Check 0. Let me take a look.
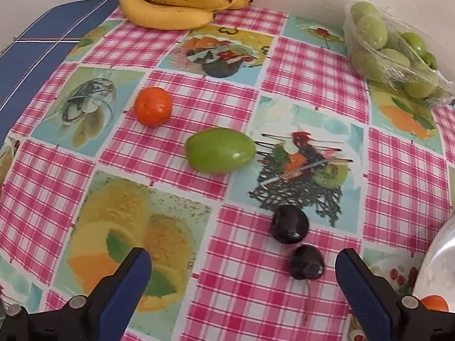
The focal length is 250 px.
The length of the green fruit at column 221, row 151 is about 0.055 m.
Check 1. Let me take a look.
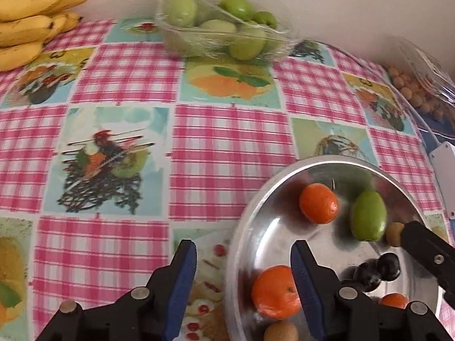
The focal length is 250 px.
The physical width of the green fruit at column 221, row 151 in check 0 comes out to 0.037 m.
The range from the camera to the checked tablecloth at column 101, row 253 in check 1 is 0.170 m.
